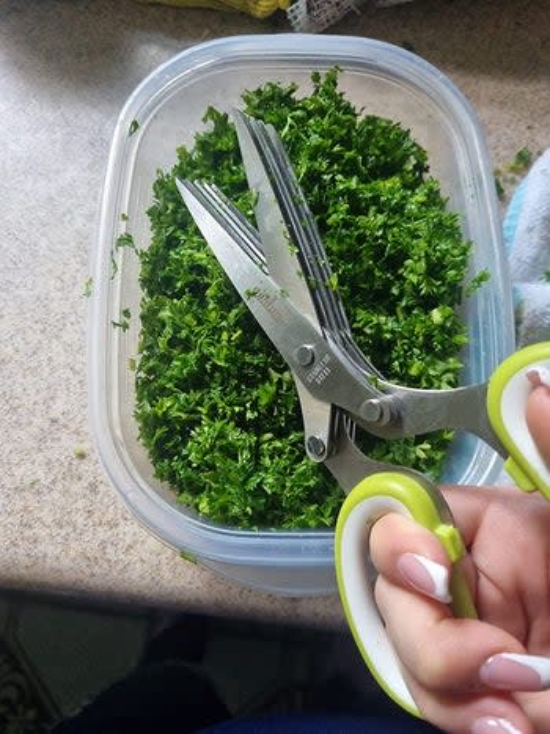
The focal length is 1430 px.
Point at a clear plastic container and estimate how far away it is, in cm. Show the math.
Pixel: (128, 212)
Endpoints: (189, 552), (344, 38)
Size in pixels = √((344 - 189)² + (552 - 38)²) = 537 px
Actual size ≈ 20.5 cm
Depth = focal length · actual size / size in pixels = 1430 · 20.5 / 537 = 54.6 cm
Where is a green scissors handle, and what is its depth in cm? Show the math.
Pixel: (363, 576)
Endpoints: (382, 686), (395, 472)
Size in pixels = √((395 - 382)² + (686 - 472)²) = 214 px
Actual size ≈ 6.4 cm
Depth = focal length · actual size / size in pixels = 1430 · 6.4 / 214 = 42.8 cm
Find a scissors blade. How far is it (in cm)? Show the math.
Pixel: (272, 217)
Endpoints: (239, 110), (319, 327)
Size in pixels = √((319 - 239)² + (327 - 110)²) = 231 px
Actual size ≈ 8.2 cm
Depth = focal length · actual size / size in pixels = 1430 · 8.2 / 231 = 50.8 cm
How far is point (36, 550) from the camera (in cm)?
53.4
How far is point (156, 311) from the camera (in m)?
0.533
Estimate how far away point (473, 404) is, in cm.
43.3
